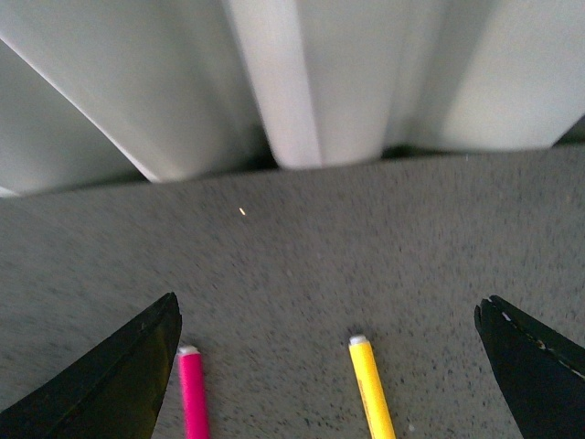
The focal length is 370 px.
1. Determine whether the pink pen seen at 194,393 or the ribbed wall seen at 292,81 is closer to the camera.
the ribbed wall
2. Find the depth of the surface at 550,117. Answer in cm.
27.3 cm
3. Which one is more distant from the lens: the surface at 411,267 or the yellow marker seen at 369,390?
the surface at 411,267
